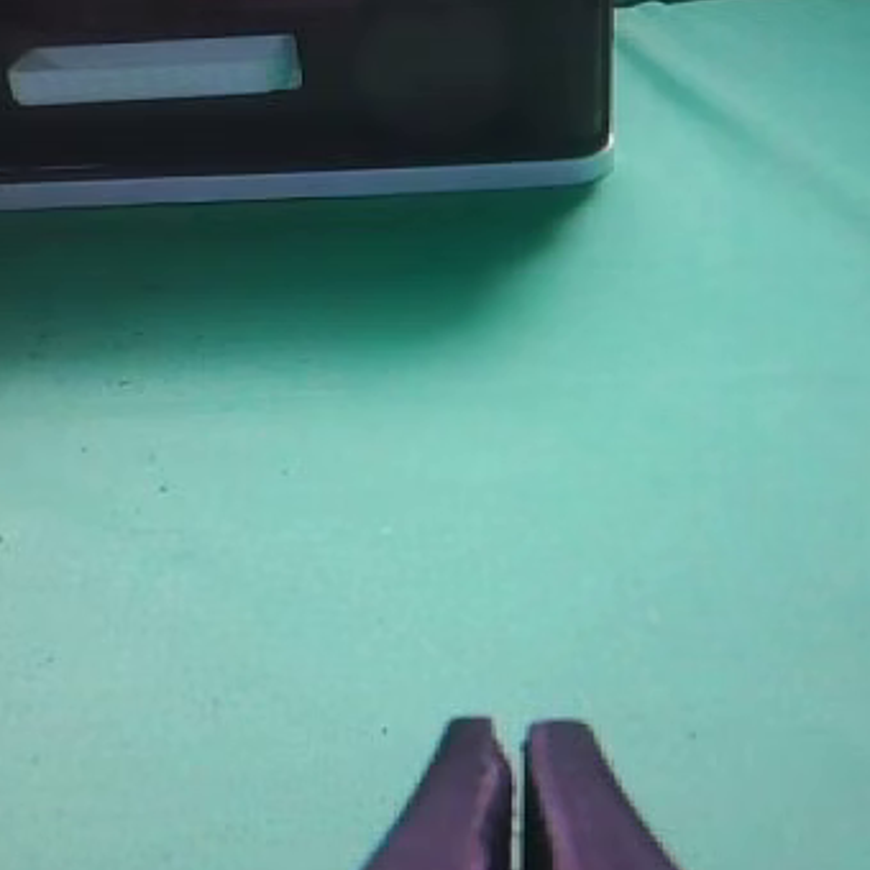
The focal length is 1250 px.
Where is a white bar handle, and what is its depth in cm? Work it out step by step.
Location: (252, 62)
Edges: (9, 78), (297, 63)
Size in the image = √((297 - 9)² + (78 - 63)²) = 288 px
True size ≈ 10.0 cm
Depth = focal length · true size / size in the image = 1250 · 10.0 / 288 = 43.4 cm
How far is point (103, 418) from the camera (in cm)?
38.3
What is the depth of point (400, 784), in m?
0.270
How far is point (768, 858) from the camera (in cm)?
25.1
